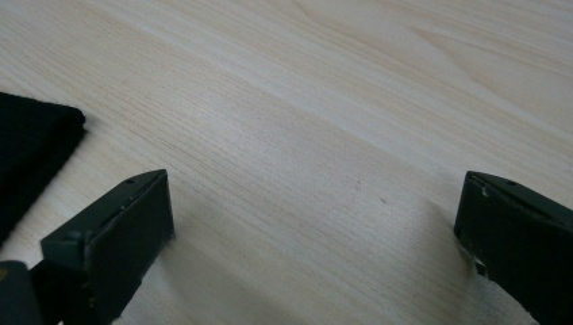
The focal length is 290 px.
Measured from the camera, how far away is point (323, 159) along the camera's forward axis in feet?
0.359

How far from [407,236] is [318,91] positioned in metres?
0.066

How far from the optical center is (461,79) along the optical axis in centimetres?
12.7

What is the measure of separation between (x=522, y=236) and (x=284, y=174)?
6.9cm

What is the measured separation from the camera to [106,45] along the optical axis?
5.40 inches

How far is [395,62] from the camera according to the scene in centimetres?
13.1

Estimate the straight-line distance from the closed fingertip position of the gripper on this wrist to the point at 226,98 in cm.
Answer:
4.8

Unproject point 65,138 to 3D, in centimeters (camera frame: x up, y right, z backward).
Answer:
(0.9, -8.2, -10.9)

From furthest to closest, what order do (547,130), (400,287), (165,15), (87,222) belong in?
(165,15), (547,130), (400,287), (87,222)

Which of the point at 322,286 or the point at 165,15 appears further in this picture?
the point at 165,15

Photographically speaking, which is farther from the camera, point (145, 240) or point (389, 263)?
point (389, 263)

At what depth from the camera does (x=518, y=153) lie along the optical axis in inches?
4.35

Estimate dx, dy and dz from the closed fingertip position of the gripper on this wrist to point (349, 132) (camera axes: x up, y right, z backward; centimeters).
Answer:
(1.8, 1.6, -0.2)

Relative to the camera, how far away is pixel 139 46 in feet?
0.447

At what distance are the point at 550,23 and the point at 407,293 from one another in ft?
0.494

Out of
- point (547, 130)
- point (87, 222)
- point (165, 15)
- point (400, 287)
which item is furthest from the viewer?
point (165, 15)

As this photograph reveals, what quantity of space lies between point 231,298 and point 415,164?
3.08 inches

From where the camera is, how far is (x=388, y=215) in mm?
100

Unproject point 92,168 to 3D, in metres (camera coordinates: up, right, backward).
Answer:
(-0.002, -0.071, -0.108)

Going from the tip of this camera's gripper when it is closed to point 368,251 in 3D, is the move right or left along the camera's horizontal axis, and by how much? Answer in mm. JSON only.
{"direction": "right", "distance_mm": 18}

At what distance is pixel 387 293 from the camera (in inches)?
3.49

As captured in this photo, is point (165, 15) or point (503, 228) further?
point (165, 15)

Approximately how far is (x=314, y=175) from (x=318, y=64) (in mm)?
54

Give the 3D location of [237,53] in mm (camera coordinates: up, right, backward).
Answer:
(50, -22, -134)

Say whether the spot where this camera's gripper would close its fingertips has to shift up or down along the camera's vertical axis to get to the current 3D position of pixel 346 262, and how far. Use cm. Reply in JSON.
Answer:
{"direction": "down", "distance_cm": 2.5}

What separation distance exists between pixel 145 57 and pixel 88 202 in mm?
69

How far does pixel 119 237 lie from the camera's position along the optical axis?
2.41 inches
